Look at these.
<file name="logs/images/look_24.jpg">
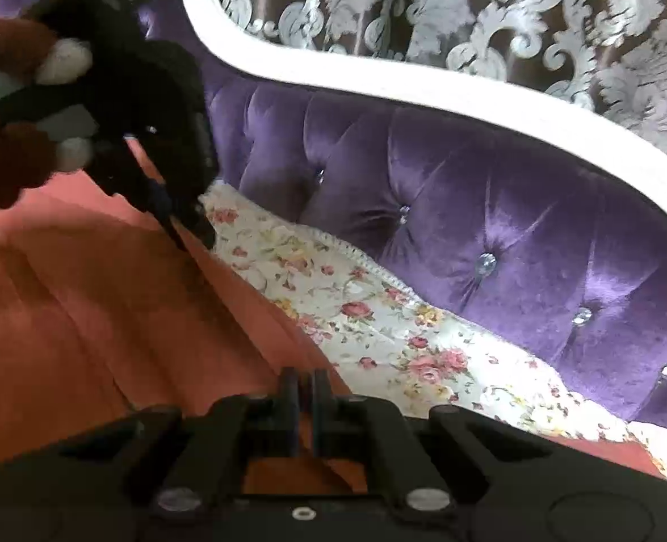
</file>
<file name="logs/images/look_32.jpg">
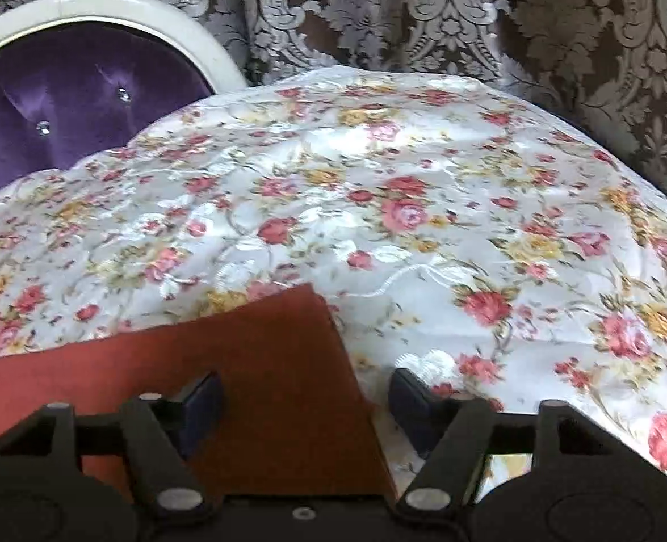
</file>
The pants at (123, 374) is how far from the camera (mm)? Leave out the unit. 149
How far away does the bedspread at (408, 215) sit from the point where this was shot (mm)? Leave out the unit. 209
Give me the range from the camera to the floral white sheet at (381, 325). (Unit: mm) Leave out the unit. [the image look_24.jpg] 303
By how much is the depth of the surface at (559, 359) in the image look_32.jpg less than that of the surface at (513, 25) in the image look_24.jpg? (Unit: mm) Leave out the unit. 157
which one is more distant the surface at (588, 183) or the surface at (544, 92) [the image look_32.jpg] surface at (544, 92)
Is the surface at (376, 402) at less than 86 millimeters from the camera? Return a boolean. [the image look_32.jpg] false
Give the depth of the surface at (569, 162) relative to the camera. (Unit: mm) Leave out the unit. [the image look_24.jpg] 290
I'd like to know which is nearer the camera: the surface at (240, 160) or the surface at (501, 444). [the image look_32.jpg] surface at (501, 444)
